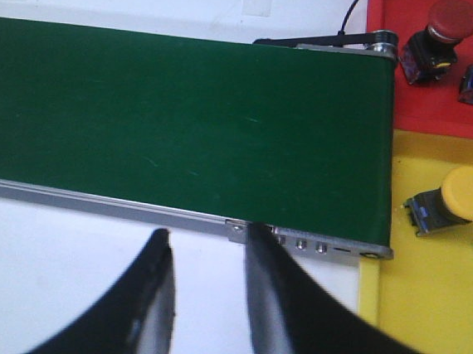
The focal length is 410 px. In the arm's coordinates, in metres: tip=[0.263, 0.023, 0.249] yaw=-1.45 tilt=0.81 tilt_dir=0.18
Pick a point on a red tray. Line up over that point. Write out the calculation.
Red tray: pixel (422, 105)
Where the gripper would land: (237, 314)
Error right in the image: about 0.181 m
Error up in the image: about 0.175 m
Image right, in the arm's axes = (cos(yaw), sin(yaw)) = (cos(-1.45), sin(-1.45)) = (0.121, -0.993)
Image up, in the arm's axes = (-sin(yaw), cos(yaw)) = (0.993, 0.121)
Move = error right * image right + error up * image up = 0.181 * (0.121, -0.993) + 0.175 * (0.993, 0.121) = (0.196, -0.159) m
Target = tip + move = (0.263, 0.023) + (0.196, -0.159) = (0.459, -0.136) m
Distance to move = sqrt(0.196^2 + (-0.159)^2) = 0.252 m
Lined up before moving (within 0.02 m)? 0.252 >= 0.02, so no
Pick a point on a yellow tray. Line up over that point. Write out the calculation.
Yellow tray: pixel (431, 288)
Where the gripper would land: (237, 314)
Error right in the image: about 0.152 m
Error up in the image: about 0.015 m
Image right, in the arm's axes = (cos(yaw), sin(yaw)) = (cos(-1.45), sin(-1.45)) = (0.121, -0.993)
Image up, in the arm's axes = (-sin(yaw), cos(yaw)) = (0.993, 0.121)
Move = error right * image right + error up * image up = 0.152 * (0.121, -0.993) + 0.015 * (0.993, 0.121) = (0.033, -0.149) m
Target = tip + move = (0.263, 0.023) + (0.033, -0.149) = (0.296, -0.126) m
Distance to move = sqrt(0.033^2 + (-0.149)^2) = 0.153 m
Lined up before moving (within 0.02 m)? 0.153 >= 0.02, so no
